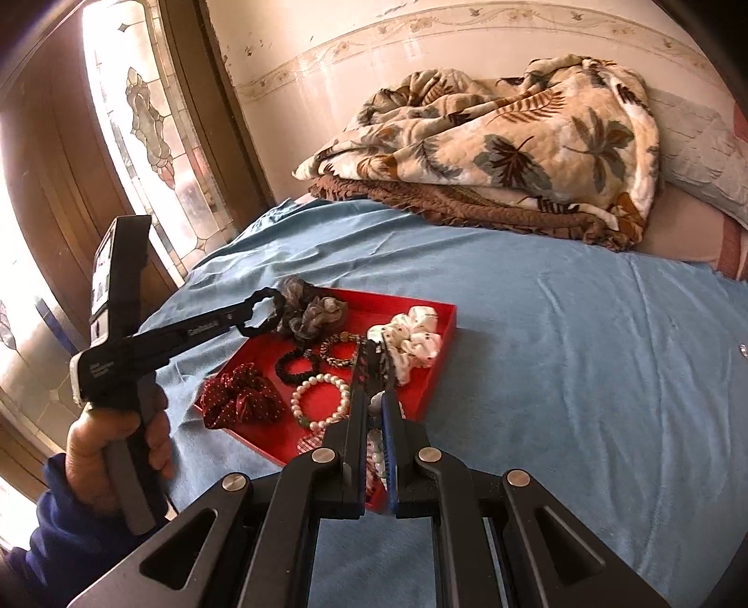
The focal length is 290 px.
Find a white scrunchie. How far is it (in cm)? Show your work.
Pixel: (409, 336)
Endpoints: (390, 354), (437, 323)
Apparent size = √((437 - 390)² + (354 - 323)²) = 56 px
Physical size ≈ 6.2 cm
Distance from the camera = focal length × physical size / apparent size = 290 × 6.2 / 56 = 32.1 cm
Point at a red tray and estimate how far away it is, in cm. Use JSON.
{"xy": [276, 440], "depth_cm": 26.9}
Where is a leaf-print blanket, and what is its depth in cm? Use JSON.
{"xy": [564, 138], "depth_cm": 32.6}
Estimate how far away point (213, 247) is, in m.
1.031
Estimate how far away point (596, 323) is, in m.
0.284
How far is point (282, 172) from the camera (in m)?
1.111
